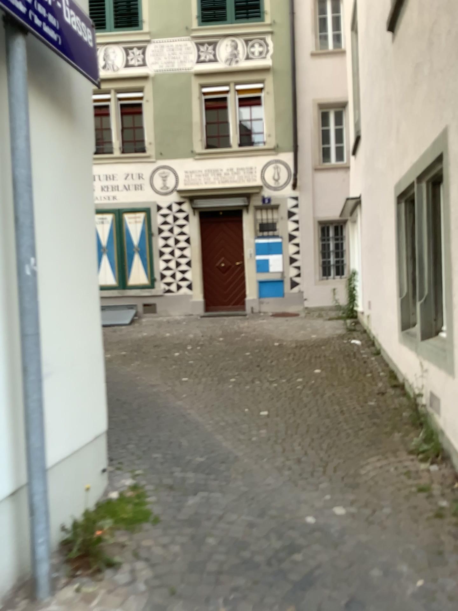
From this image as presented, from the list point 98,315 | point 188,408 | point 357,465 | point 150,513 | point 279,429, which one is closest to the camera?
point 150,513

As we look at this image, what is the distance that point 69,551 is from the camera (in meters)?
2.34

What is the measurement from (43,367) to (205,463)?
1.69 metres

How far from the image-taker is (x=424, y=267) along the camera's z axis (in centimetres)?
414

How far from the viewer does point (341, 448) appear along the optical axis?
3.84 meters

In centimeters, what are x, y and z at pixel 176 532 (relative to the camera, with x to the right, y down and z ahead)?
(-28, 120, 265)

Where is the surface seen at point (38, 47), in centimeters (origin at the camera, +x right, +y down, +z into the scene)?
(-90, -120, 237)

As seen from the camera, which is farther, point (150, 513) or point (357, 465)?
point (357, 465)

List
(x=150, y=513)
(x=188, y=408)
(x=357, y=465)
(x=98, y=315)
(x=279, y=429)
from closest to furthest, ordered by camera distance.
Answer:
1. (x=150, y=513)
2. (x=98, y=315)
3. (x=357, y=465)
4. (x=279, y=429)
5. (x=188, y=408)

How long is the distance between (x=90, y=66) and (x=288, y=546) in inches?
105

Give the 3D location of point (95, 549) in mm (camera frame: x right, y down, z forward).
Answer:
(-634, 1156, 2373)

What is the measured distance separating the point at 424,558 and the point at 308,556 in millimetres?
569

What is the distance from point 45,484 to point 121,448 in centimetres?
175

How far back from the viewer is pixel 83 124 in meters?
2.92

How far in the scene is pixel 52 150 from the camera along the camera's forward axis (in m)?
2.54

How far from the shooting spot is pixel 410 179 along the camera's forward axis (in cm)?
436

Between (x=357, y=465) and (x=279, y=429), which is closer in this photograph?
(x=357, y=465)

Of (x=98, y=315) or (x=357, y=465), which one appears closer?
(x=98, y=315)

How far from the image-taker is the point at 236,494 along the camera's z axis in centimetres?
316

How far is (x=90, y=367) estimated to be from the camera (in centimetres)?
290

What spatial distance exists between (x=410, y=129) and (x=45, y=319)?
11.7 feet

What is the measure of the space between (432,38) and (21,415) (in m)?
3.63

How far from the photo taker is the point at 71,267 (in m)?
2.72
